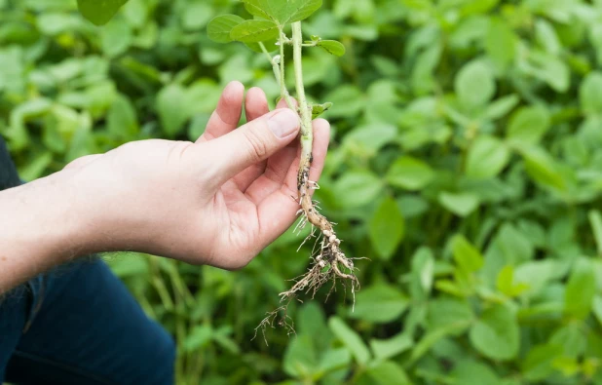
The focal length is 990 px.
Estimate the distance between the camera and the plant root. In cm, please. 66.5 centimeters
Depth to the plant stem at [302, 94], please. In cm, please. 64.8 centimeters
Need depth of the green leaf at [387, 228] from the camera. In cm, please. 100.4 centimeters
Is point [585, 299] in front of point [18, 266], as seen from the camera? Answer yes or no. no
